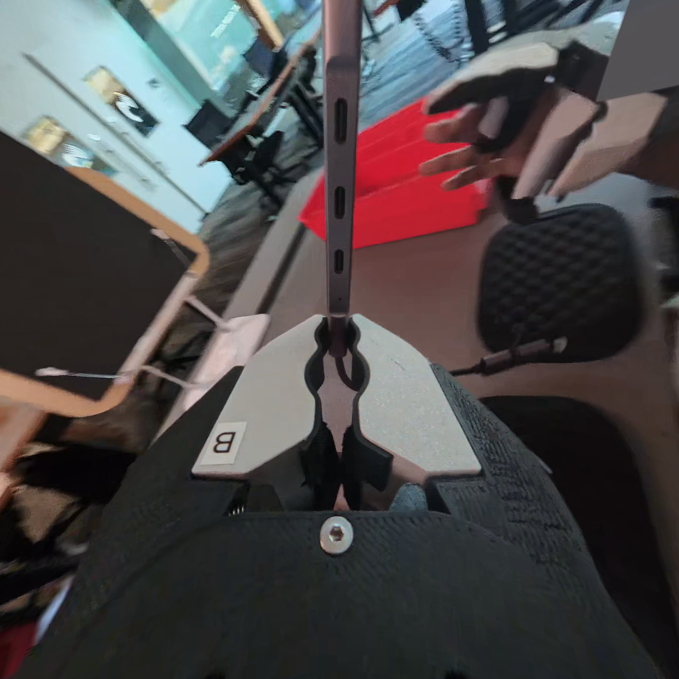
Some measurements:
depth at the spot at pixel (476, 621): 4.0 cm
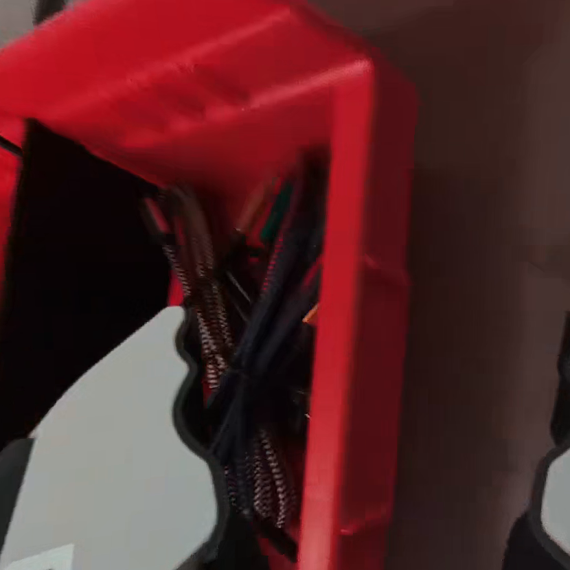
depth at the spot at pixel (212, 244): 27.2 cm
